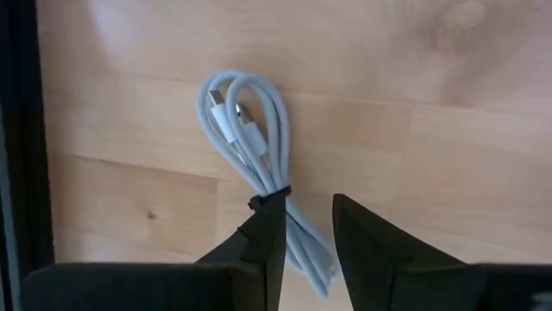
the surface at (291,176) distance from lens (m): 0.152
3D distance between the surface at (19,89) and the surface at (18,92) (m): 0.002
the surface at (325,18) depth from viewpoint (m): 0.132
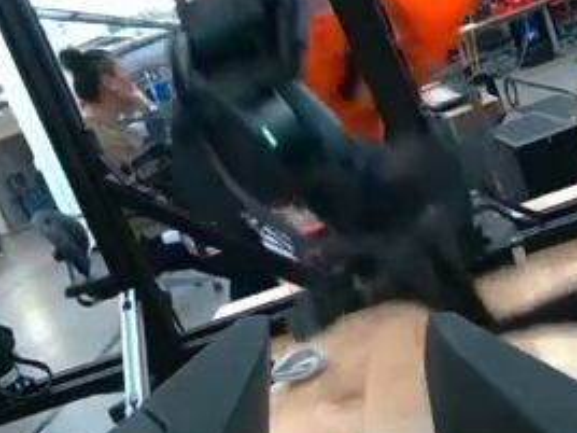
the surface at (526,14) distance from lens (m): 5.056
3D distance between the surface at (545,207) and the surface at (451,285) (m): 0.389
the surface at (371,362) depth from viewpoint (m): 0.622
